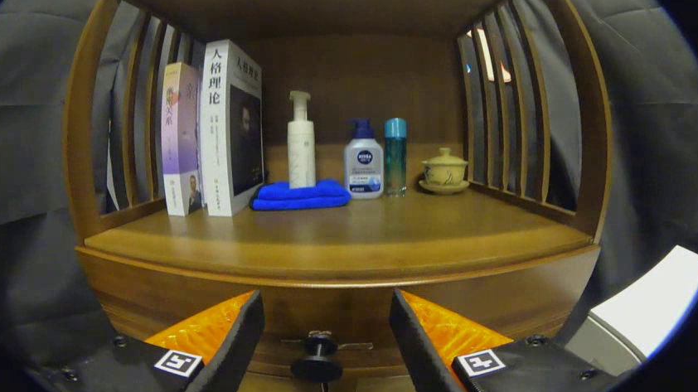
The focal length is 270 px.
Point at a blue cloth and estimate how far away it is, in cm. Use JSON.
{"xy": [327, 195], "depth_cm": 37.2}
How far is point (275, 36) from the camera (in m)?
0.470
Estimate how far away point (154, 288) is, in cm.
18.6
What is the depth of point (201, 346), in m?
0.081
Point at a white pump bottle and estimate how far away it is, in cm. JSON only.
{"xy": [302, 128], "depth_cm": 41.0}
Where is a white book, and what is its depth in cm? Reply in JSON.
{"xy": [231, 84], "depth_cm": 32.1}
